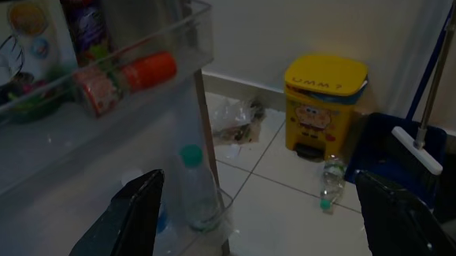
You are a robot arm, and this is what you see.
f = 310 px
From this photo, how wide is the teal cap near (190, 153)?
Roughly 29 mm.
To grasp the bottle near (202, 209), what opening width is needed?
Roughly 50 mm.
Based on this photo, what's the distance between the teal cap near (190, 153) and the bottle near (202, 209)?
Roughly 107 mm.
